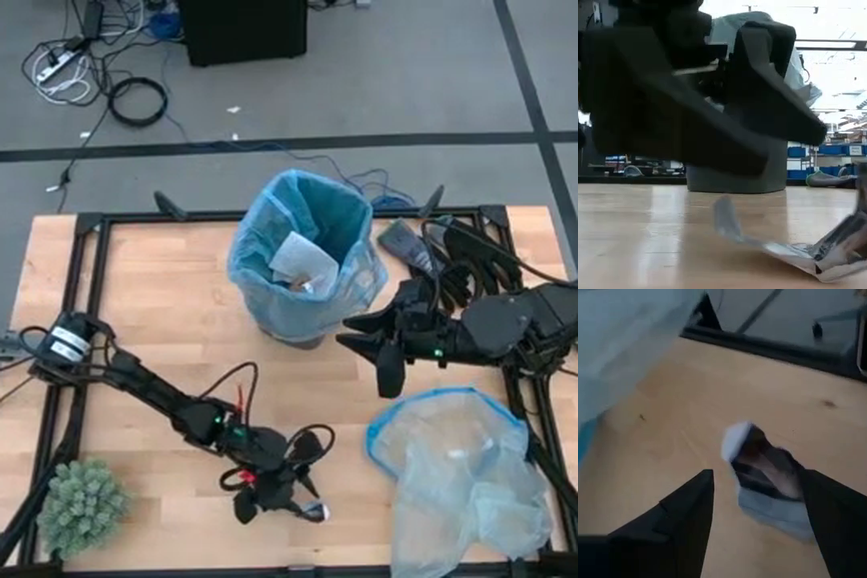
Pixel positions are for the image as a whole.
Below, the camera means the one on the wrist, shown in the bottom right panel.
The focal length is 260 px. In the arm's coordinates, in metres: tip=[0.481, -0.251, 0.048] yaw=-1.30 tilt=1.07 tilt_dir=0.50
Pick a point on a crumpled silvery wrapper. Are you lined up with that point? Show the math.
Crumpled silvery wrapper: pixel (763, 477)
Where the gripper would land if it went straight down: (782, 511)
Offset right in the picture ≈ -0.009 m
Offset up in the picture ≈ 0.020 m
Picture right, in the arm's axes = (cos(yaw), sin(yaw)) = (cos(-1.30), sin(-1.30)) = (0.267, -0.964)
Picture up, in the arm's axes = (-sin(yaw), cos(yaw)) = (0.964, 0.267)
Move = offset right × picture right + offset up × picture up = -0.009 × (0.267, -0.964) + 0.020 × (0.964, 0.267) = (0.017, 0.014) m
Target = tip + move = (0.481, -0.251) + (0.017, 0.014) = (0.498, -0.237) m
Length of the move = √(0.017² + 0.014²) = 0.022 m
Lined up (within 0.02 m)? 0.022 ≥ 0.02, so no
